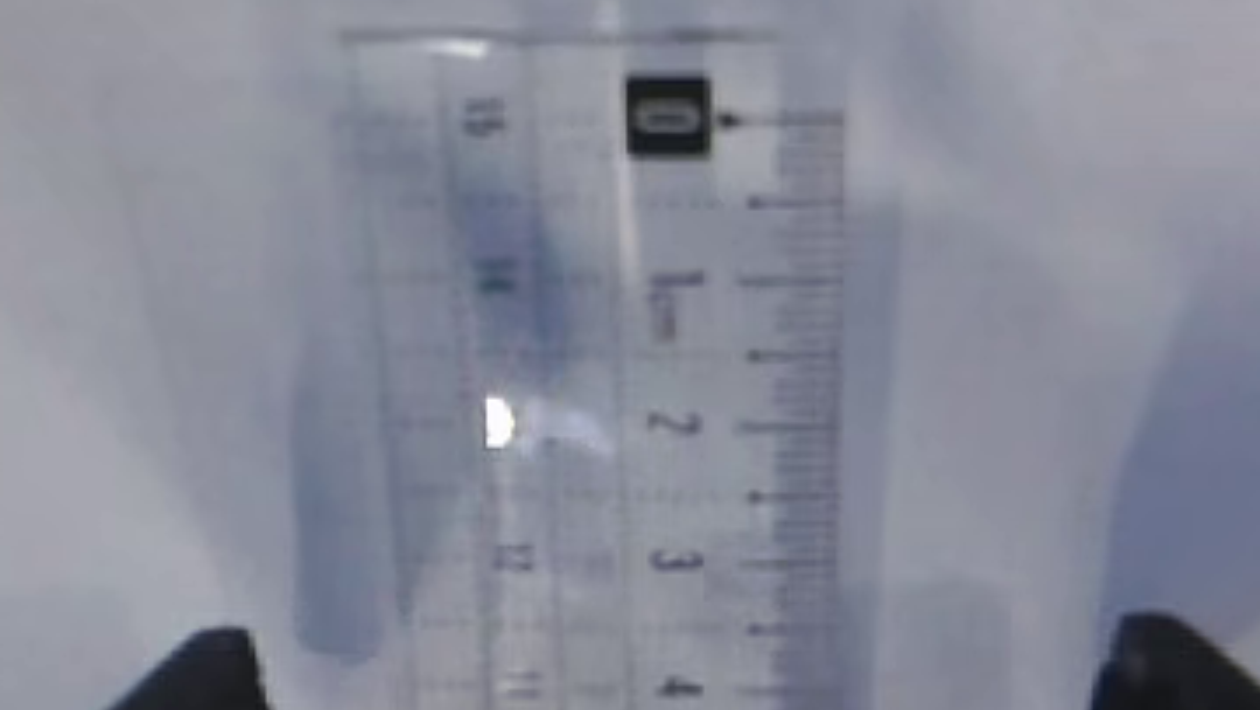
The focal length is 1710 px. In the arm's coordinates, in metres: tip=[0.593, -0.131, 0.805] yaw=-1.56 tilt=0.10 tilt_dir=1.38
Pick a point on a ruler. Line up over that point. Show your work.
Ruler: pixel (610, 417)
Going straight down, the gripper lands at: (665, 672)
Offset right in the image ≈ -0.003 m
Offset up in the image ≈ 0.024 m
Image right, in the arm's axes = (cos(yaw), sin(yaw)) = (cos(-1.56), sin(-1.56)) = (0.011, -1.000)
Image up, in the arm's axes = (-sin(yaw), cos(yaw)) = (1.000, 0.011)
Move = offset right * image right + offset up * image up = -0.003 * (0.011, -1.000) + 0.024 * (1.000, 0.011) = (0.024, 0.003) m
Goal = tip + move = (0.593, -0.131) + (0.024, 0.003) = (0.617, -0.128) m
Distance to move = sqrt(0.024^2 + 0.003^2) = 0.024 m
Lined up already (within 0.02 m)? 0.024 >= 0.02, so no
